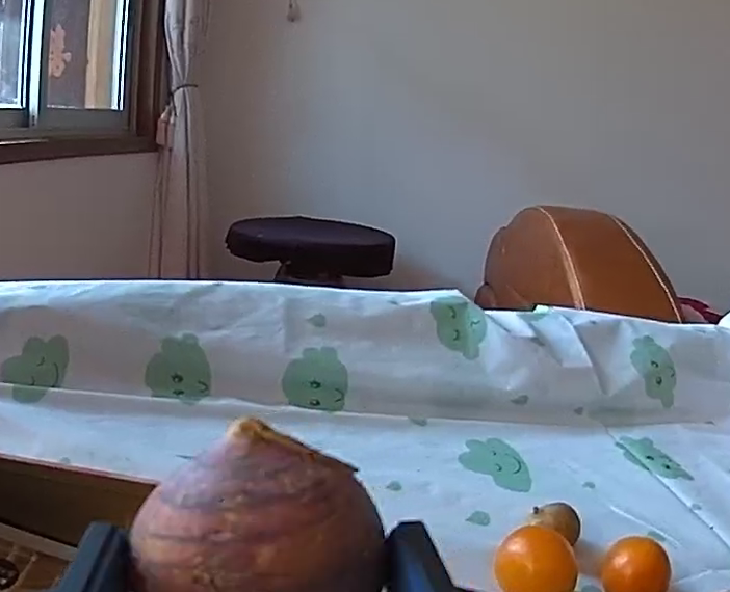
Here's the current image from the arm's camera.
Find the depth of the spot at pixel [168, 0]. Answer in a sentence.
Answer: As far as I can tell, the spot at pixel [168, 0] is 2.10 meters from the camera.
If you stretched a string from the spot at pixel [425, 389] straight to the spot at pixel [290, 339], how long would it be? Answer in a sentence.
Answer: A string stretched from the spot at pixel [425, 389] to the spot at pixel [290, 339] would measure 0.10 meters.
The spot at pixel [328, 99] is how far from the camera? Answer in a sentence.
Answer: The photo places the spot at pixel [328, 99] at a depth of 2.51 meters.
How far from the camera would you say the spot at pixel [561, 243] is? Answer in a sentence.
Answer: The spot at pixel [561, 243] lies at roughly 1.48 meters from the camera.
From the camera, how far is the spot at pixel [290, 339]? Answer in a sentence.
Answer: The spot at pixel [290, 339] is at a depth of 0.43 meters.
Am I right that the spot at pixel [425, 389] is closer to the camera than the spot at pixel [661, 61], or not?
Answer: Yes.
